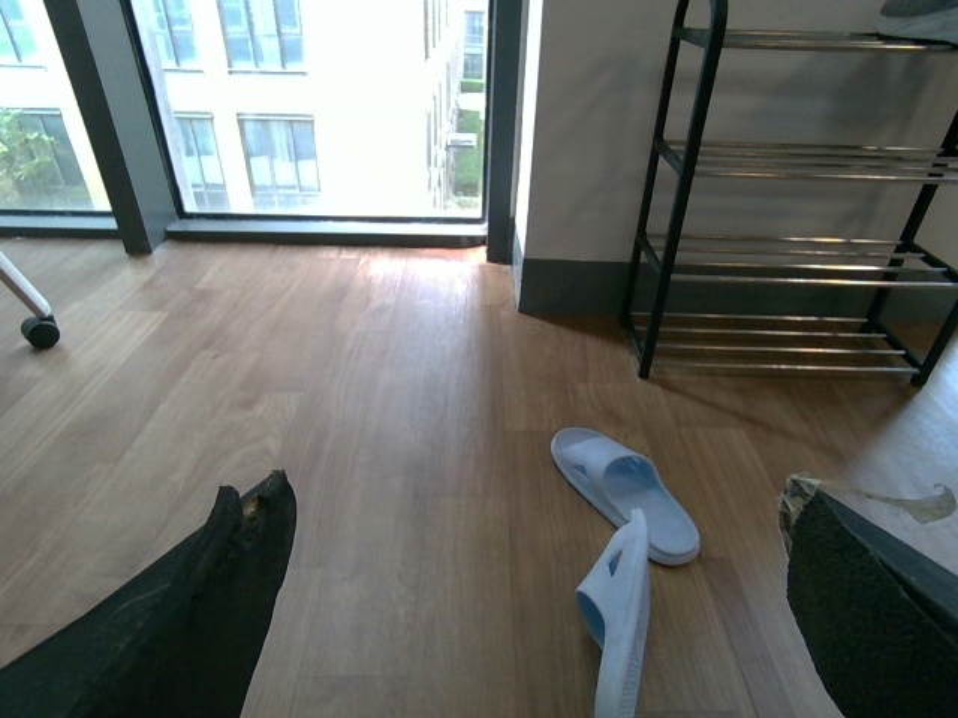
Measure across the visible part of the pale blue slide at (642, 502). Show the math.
Real span ≈ 23.9 cm
Edges: (564, 429), (696, 554)
Apparent span = sqrt((696 - 564)^2 + (554 - 429)^2) = 182 px
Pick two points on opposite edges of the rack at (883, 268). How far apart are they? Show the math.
Real span ≈ 48.2 cm
Edges: (646, 188), (933, 196)
Apparent span = sqrt((933 - 646)^2 + (196 - 188)^2) = 287 px
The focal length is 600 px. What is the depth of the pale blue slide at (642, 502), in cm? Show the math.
Depth = focal length * real span / apparent span = 600 * 23.9 / 182 = 78.8 cm
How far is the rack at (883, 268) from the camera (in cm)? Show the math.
Depth = focal length * real span / apparent span = 600 * 48.2 / 287 = 100.8 cm
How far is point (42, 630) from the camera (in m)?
0.61
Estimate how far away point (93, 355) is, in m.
1.06
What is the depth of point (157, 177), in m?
1.49
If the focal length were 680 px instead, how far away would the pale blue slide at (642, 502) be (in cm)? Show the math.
Depth = focal length * real span / apparent span = 680 * 23.9 / 182 = 89.3 cm
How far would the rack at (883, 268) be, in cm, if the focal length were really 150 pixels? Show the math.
Depth = focal length * real span / apparent span = 150 * 48.2 / 287 = 25.2 cm
